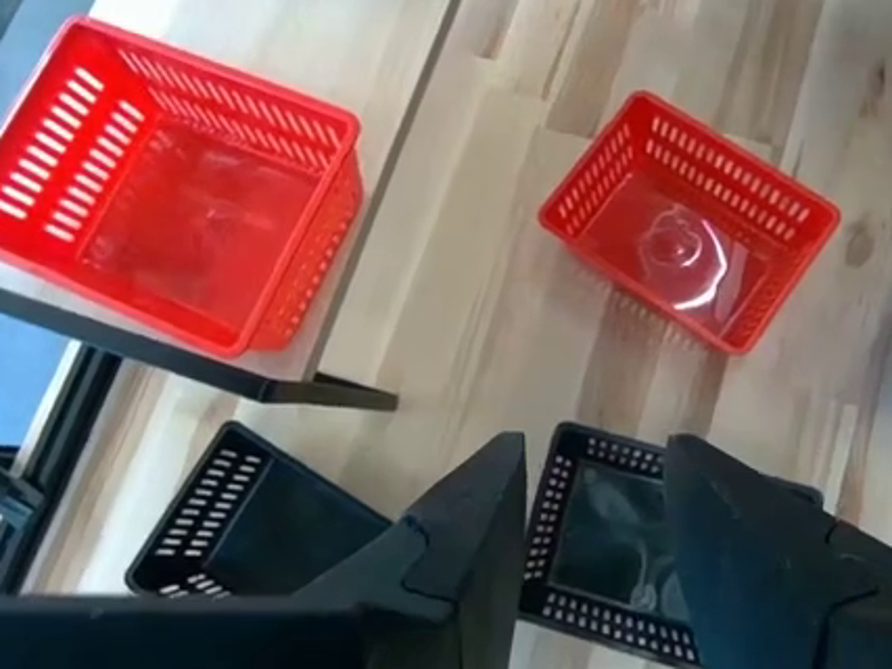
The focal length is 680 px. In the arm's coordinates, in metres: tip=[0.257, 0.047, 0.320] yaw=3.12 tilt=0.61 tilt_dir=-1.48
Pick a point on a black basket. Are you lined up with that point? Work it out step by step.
Black basket: pixel (264, 523)
Going straight down, the gripper lands at: (606, 509)
Offset right in the picture ≈ -0.228 m
Offset up in the picture ≈ -0.009 m
Picture right, in the arm's axes = (cos(yaw), sin(yaw)) = (cos(3.12), sin(3.12)) = (-1.000, 0.022)
Picture up, in the arm's axes = (-sin(yaw), cos(yaw)) = (-0.022, -1.000)
Move = offset right × picture right + offset up × picture up = -0.228 × (-1.000, 0.022) + (-0.009) × (-0.022, -1.000) = (0.228, 0.004) m
Target = tip + move = (0.257, 0.047) + (0.228, 0.004) = (0.485, 0.051) m
Length of the move = √(0.228² + 0.004²) = 0.228 m
Lined up (within 0.02 m)? 0.228 ≥ 0.02, so no
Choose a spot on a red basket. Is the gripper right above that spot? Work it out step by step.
Red basket: pixel (161, 189)
Going straight down, the gripper lands at: (606, 509)
Offset right in the picture ≈ -0.222 m
Offset up in the picture ≈ 0.156 m
Picture right, in the arm's axes = (cos(yaw), sin(yaw)) = (cos(3.12), sin(3.12)) = (-1.000, 0.022)
Picture up, in the arm's axes = (-sin(yaw), cos(yaw)) = (-0.022, -1.000)
Move = offset right × picture right + offset up × picture up = -0.222 × (-1.000, 0.022) + 0.156 × (-0.022, -1.000) = (0.219, -0.161) m
Target = tip + move = (0.257, 0.047) + (0.219, -0.161) = (0.476, -0.114) m
Length of the move = √(0.219² + (-0.161)²) = 0.272 m
Lined up (within 0.02 m)? 0.272 ≥ 0.02, so no
